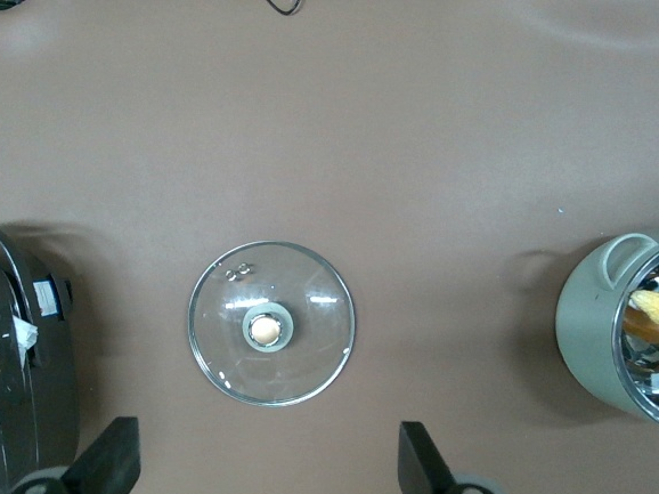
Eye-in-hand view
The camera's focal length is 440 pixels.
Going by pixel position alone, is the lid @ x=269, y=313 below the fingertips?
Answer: no
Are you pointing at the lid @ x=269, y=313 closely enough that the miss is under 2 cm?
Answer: no
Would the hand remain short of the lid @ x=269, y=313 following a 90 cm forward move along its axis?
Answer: no
